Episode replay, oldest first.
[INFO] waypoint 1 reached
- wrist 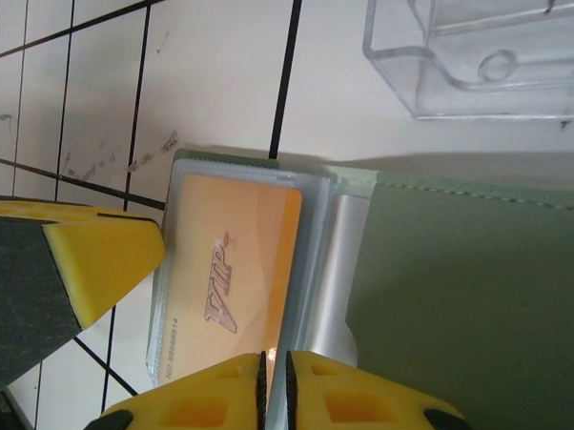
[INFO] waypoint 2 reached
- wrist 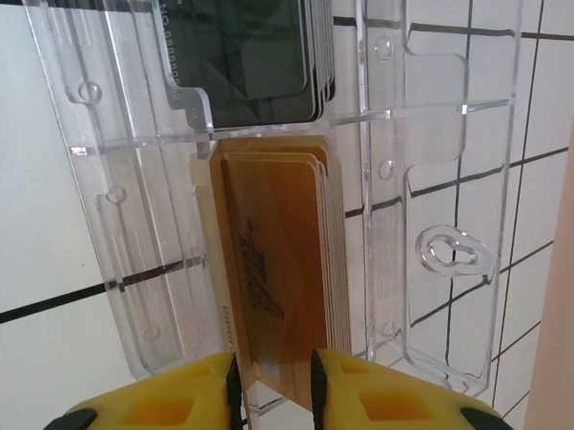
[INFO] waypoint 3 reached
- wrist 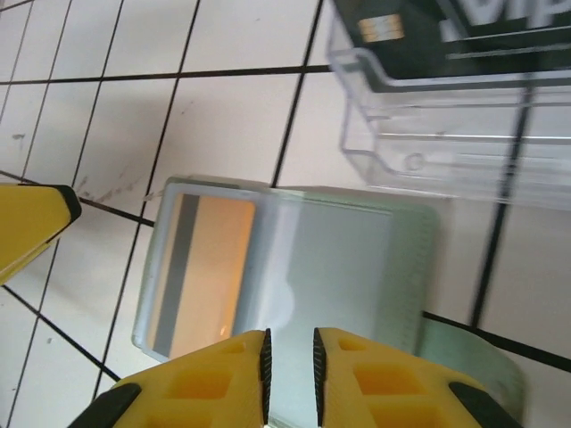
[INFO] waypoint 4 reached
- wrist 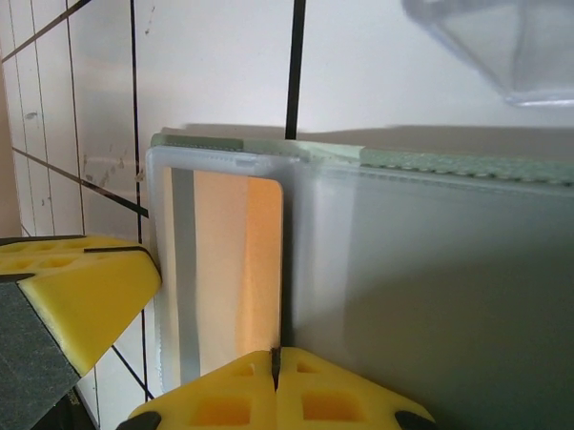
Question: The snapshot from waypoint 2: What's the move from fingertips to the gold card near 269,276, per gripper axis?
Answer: Looks like 0.1 inches to the left, 0.4 inches up and 1.1 inches forward.

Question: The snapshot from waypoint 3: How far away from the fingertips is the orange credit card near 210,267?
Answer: It's 3.7 inches.

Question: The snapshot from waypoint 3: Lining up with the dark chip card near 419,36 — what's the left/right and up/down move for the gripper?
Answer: Shift 1.4 inches to the right and 2.9 inches up.

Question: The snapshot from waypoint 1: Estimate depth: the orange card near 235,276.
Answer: It's about 5.0 inches away.

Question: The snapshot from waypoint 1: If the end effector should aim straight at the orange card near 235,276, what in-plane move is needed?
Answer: Roughly 0.5 inches to the left and 0.1 inches up.

